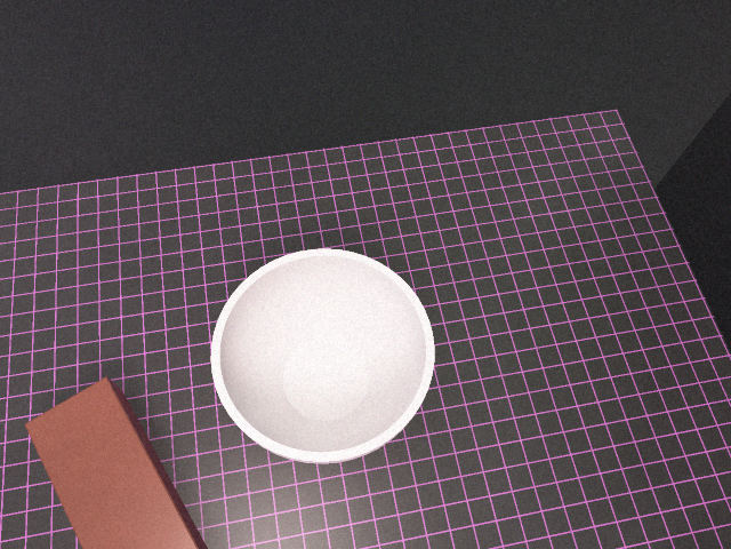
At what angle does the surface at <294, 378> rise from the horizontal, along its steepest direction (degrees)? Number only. 0
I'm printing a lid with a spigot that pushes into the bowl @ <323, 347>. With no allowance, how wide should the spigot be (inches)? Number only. 4.5
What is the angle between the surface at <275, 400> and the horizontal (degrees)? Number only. 45
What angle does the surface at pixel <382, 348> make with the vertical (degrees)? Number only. 41
